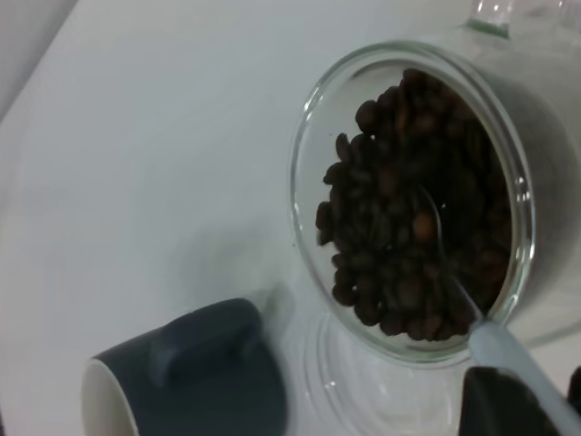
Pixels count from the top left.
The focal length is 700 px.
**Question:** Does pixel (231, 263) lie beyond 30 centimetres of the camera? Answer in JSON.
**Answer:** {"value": true}

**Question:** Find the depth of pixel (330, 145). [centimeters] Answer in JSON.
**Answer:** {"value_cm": 22.6}

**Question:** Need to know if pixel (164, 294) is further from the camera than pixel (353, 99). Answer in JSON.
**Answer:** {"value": true}

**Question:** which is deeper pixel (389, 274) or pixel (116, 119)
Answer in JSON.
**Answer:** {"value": "pixel (116, 119)"}

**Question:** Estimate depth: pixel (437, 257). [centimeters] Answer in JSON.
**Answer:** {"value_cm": 19.9}

